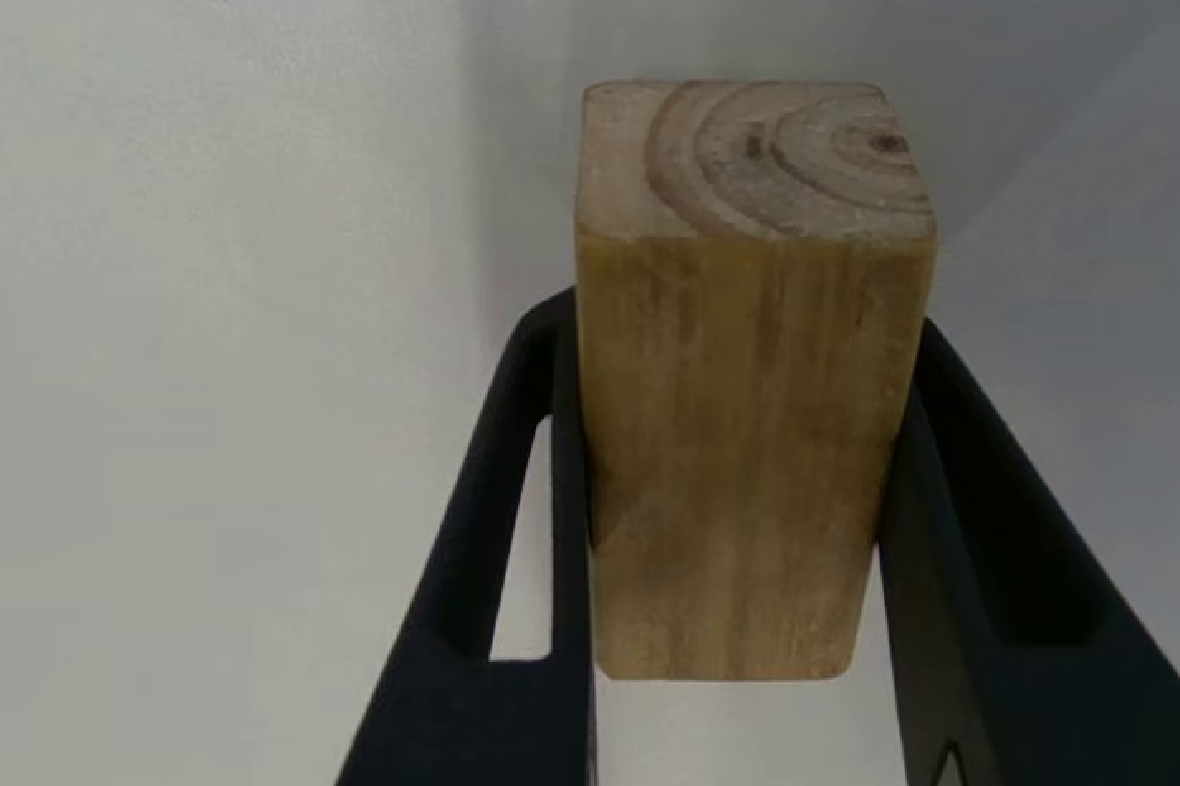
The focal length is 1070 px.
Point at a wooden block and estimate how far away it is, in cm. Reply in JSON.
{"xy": [758, 229], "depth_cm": 8.6}
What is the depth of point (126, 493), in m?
0.16
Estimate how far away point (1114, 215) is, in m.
0.12
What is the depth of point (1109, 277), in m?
0.12
